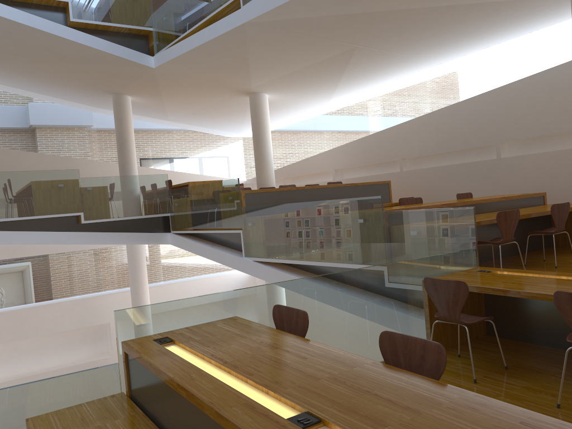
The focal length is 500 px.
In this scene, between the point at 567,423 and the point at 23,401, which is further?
the point at 23,401

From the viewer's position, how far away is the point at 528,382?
330 cm

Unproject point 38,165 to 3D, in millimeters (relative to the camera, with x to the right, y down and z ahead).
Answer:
(-6213, -1226, 12424)

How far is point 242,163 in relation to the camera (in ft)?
52.0

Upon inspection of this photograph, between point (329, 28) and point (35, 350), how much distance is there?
10.8 m

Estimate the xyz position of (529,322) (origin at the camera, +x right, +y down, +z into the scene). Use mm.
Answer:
(2006, 887, 4085)

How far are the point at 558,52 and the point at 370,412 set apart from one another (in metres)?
7.55

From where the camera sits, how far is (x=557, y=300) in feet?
9.36

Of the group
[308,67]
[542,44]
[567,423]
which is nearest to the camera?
[567,423]

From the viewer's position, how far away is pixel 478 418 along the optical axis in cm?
157

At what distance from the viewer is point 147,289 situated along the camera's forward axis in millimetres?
12025

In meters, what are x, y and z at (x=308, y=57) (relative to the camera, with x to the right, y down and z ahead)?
(0.38, -2.73, 8.63)

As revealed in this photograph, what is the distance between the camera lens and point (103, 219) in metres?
8.95

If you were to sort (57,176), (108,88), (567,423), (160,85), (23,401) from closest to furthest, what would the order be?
1. (567,423)
2. (23,401)
3. (57,176)
4. (160,85)
5. (108,88)

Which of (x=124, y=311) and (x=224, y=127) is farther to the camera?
(x=224, y=127)

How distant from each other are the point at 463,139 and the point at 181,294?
9.10 metres

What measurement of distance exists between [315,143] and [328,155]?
75 centimetres

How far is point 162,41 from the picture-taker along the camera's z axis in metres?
9.26

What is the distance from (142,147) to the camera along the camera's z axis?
14.1 m

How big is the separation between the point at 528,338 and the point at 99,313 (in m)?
11.5

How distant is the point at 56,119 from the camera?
12.9 meters

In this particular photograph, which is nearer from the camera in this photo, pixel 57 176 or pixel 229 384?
pixel 229 384

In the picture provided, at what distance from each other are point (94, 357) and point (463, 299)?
12246 mm
